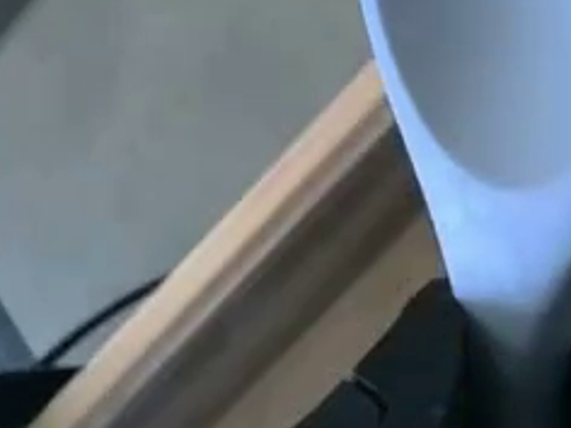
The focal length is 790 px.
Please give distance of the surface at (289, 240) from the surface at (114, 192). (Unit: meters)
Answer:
Roughly 1.236 meters in a straight line.
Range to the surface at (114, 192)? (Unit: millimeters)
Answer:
Approximately 1420 millimeters.
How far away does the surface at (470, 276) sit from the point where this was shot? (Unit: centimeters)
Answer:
It's 8.8 centimeters away.
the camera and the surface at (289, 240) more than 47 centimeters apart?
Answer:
no
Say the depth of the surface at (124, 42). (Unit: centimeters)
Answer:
Looks like 145.2 centimeters.
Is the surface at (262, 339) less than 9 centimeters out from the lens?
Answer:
no
